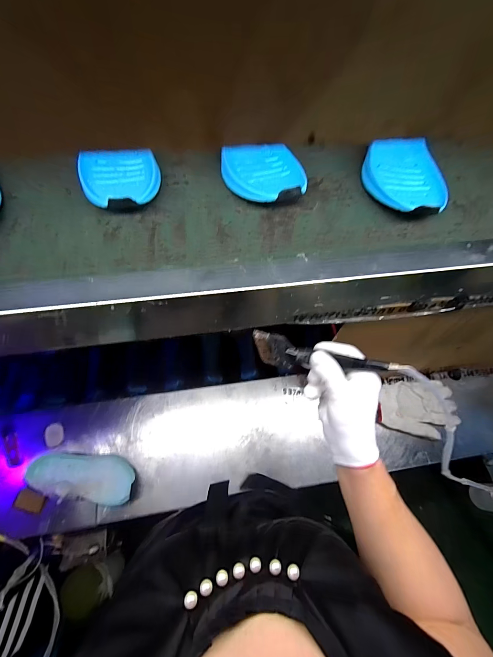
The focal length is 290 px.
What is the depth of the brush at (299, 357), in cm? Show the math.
Edge pixels: (252, 334), (389, 370)
Real size across the line of sight ~ 15.8 cm
Size in the image = sqrt((389 - 252)**2 + (370 - 334)**2) = 142 px
Depth = focal length * real size / size in the image = 290 * 15.8 / 142 = 32.3 cm
